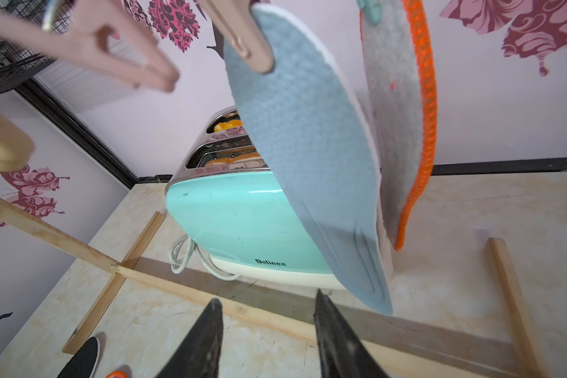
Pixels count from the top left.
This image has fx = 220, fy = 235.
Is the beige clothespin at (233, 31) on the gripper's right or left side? Hmm, left.
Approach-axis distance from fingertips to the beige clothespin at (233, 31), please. The beige clothespin at (233, 31) is 2.6 centimetres ahead.
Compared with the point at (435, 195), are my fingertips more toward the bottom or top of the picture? The fingertips are closer to the bottom edge than the point at (435, 195).
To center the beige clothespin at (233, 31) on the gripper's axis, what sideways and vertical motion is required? Go 1.3 centimetres left and 9.9 centimetres up.
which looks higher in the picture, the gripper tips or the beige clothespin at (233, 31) The beige clothespin at (233, 31) is higher in the picture.
